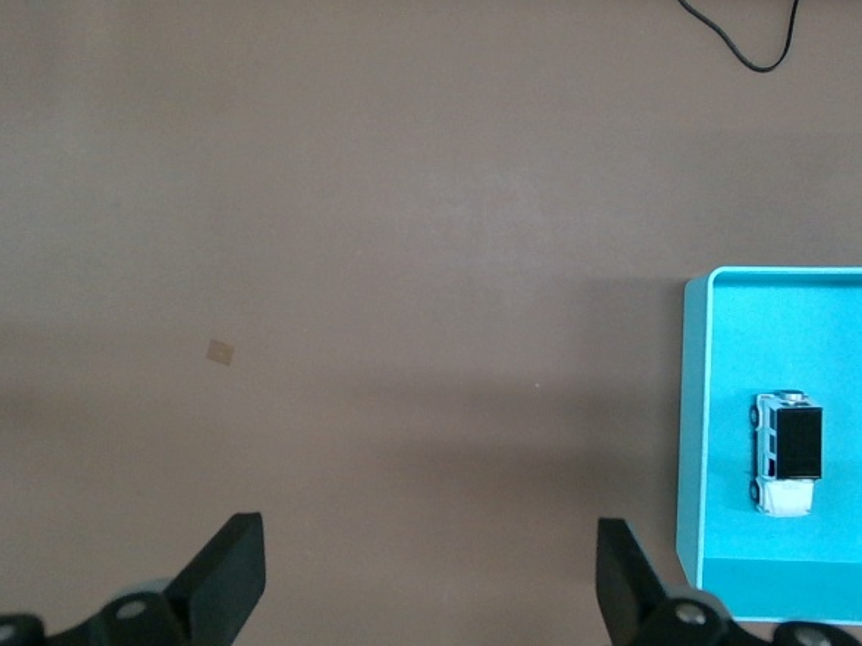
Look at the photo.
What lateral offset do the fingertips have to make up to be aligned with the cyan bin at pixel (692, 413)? Right 8.8 inches.
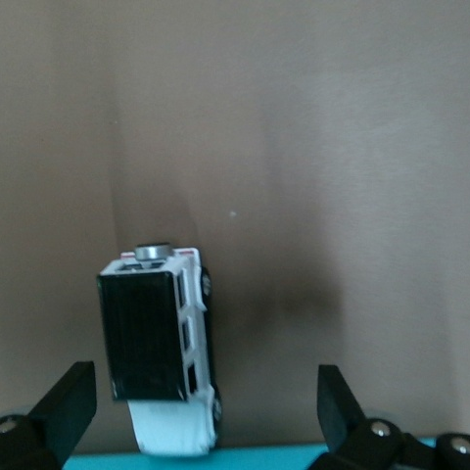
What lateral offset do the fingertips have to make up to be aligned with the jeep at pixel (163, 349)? Left 1.0 inches.
